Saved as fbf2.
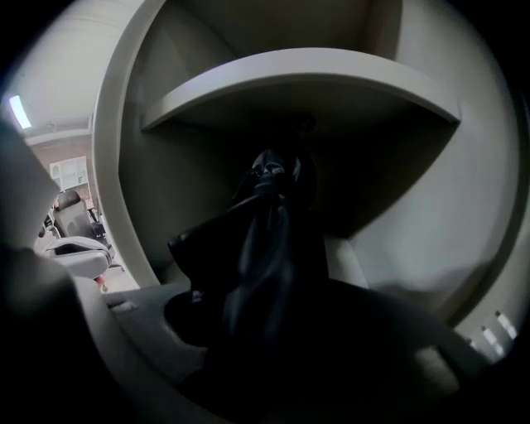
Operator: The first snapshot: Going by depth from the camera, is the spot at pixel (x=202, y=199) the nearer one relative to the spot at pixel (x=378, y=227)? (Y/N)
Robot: N
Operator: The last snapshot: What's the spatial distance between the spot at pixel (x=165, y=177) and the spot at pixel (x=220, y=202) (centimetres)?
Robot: 12.9 cm
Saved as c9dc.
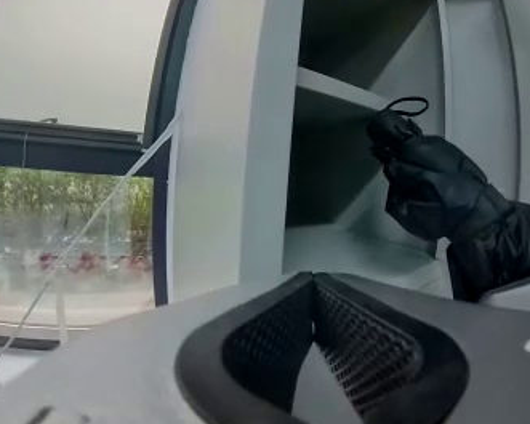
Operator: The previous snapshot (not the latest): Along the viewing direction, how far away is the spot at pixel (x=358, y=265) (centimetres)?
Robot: 16.5 cm
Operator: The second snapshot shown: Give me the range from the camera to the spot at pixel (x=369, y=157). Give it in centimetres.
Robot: 39.8 cm
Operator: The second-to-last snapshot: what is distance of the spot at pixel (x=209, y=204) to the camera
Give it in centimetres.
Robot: 22.7 cm
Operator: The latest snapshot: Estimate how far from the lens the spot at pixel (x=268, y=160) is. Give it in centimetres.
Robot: 14.7 cm
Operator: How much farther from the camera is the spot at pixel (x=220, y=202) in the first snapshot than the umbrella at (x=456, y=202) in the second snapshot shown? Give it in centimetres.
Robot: 11.1 cm
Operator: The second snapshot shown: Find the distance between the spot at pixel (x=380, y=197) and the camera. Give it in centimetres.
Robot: 38.4 cm
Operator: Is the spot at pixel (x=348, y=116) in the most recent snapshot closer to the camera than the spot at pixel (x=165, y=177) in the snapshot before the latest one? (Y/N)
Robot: N
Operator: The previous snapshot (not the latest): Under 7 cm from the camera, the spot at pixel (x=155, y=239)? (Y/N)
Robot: N
